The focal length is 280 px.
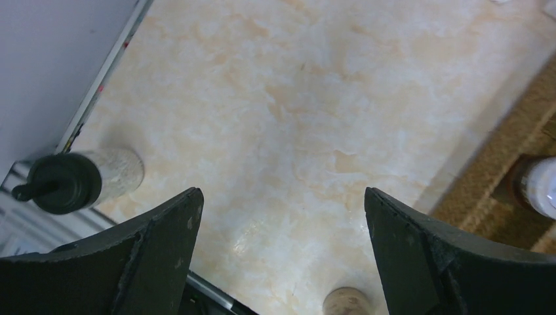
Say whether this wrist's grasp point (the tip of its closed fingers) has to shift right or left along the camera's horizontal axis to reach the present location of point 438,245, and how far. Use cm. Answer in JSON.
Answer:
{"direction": "right", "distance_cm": 4.4}

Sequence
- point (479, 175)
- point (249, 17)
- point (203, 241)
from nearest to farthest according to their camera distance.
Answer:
point (479, 175), point (249, 17), point (203, 241)

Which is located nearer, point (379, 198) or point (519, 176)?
point (379, 198)

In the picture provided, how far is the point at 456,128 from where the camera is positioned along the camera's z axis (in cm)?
36.2

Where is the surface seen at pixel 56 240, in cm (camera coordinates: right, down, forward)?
(-32.1, 11.8, 39.7)

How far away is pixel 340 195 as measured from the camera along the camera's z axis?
376 millimetres

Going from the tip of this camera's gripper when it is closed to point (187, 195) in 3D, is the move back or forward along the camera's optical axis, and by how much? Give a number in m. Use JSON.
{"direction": "back", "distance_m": 0.021}

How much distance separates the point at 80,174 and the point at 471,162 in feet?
1.483

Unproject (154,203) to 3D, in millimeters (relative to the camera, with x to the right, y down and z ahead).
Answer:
(-177, 64, 389)

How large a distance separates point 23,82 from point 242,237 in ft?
1.073

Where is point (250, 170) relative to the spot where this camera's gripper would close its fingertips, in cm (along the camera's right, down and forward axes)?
(-4.3, -0.1, 23.0)

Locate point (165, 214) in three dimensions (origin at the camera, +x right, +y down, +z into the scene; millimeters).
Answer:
(-43, 21, 103)

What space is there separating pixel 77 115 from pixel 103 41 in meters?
0.124

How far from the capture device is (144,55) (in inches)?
14.65

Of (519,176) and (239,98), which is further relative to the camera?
(239,98)

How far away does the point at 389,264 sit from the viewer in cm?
11.4

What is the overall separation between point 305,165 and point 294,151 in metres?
0.024

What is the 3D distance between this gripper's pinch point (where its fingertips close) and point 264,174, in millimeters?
231

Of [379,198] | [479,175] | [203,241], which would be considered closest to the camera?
[379,198]

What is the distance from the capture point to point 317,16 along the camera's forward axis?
35.8cm

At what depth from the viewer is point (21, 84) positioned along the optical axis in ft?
1.098

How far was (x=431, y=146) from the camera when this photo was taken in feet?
1.199

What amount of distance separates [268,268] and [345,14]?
1.147 feet

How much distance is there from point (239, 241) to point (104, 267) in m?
0.333

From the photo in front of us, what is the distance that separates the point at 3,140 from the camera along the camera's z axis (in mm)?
358

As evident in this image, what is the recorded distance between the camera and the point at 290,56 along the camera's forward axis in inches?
14.33

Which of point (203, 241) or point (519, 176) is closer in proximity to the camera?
point (519, 176)
